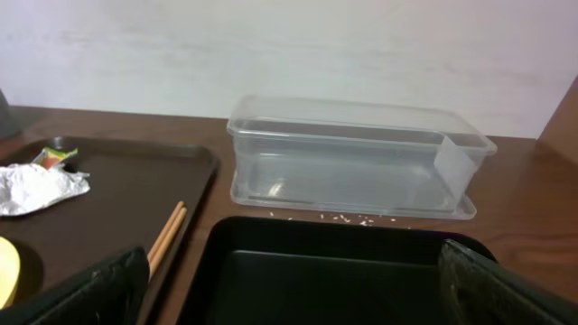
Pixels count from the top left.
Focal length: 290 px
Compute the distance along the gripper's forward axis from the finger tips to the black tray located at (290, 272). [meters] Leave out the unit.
0.149
